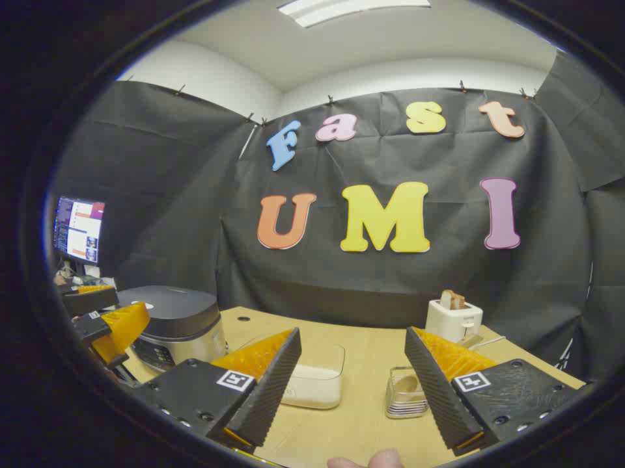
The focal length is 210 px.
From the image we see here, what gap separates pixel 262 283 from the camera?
1.030 meters

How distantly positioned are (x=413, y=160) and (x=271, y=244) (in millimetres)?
796

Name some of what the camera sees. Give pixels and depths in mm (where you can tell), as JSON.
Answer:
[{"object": "toaster", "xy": [454, 318], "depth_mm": 426}, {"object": "chopstick holder", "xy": [405, 392], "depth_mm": 216}, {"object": "rice container", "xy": [318, 380]}, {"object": "black cloth wall", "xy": [393, 286], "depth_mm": 726}]

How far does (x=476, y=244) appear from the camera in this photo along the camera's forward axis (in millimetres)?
598

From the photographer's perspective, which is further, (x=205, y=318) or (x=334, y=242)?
(x=334, y=242)

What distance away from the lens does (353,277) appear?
0.809 meters

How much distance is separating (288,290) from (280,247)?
232 millimetres

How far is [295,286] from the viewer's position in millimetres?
927

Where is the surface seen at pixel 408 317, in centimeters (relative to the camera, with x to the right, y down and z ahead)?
(35.0, 35.1, 68.4)

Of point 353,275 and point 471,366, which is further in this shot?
point 353,275

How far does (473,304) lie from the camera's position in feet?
1.885

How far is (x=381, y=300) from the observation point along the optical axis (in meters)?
0.740

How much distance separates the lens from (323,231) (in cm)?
93.3

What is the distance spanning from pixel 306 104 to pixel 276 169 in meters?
0.899

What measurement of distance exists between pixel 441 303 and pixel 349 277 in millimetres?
370

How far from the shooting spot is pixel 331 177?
99.5 centimetres

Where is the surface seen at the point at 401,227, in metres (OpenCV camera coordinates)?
(0.332, -0.032, 0.759)

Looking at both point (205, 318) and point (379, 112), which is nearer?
point (205, 318)
